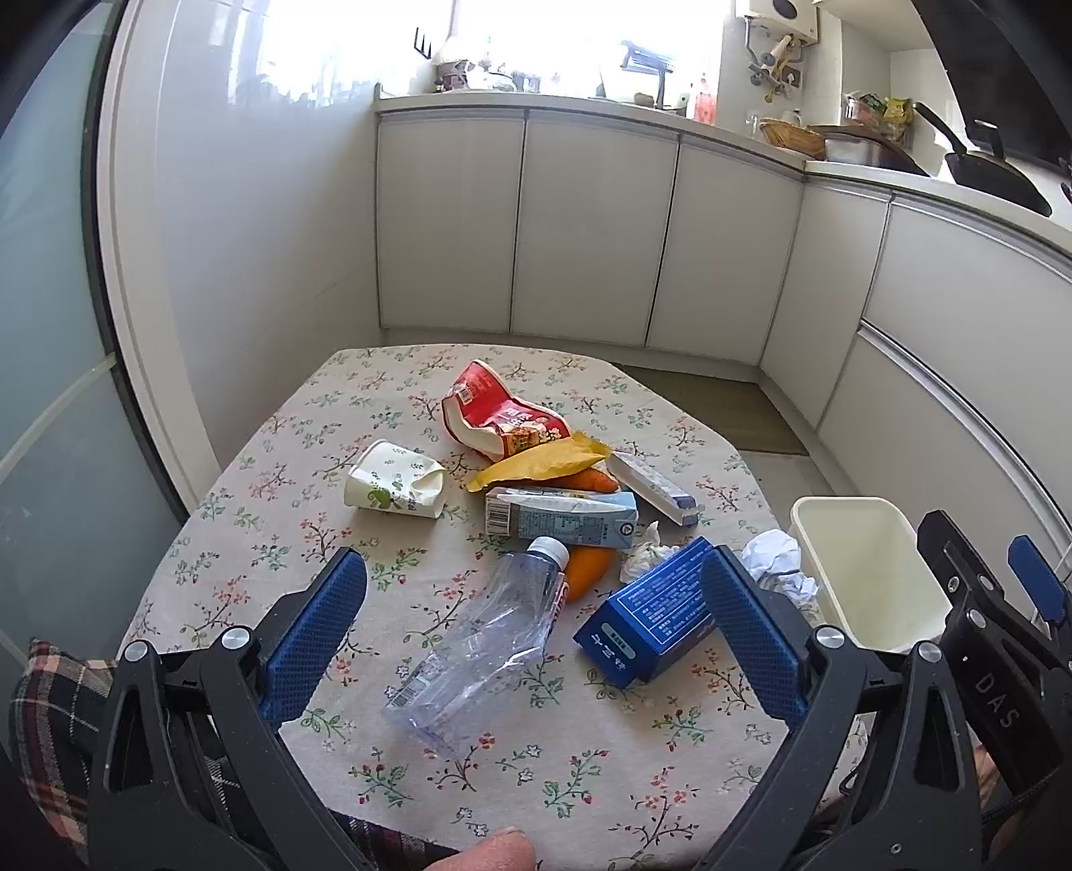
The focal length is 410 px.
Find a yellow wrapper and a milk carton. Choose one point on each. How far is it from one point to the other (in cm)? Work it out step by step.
Yellow wrapper: at (536, 461), depth ≈ 36.8 cm
Milk carton: at (570, 519), depth ≈ 31.2 cm
Gap in the image plane ≈ 4.9 cm
Depth gap = 36.8 - 31.2 = 5.6 cm
Distance = √(gap in the image plane² + depth gap²) = √(4.9² + 5.6²) = 7.4 cm
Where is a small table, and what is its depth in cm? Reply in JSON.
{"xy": [321, 429], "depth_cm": 44.7}
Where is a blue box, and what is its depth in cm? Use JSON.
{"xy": [642, 610], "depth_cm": 25.3}
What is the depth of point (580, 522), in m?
0.31
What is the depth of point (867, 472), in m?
0.68
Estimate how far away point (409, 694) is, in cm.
20.4
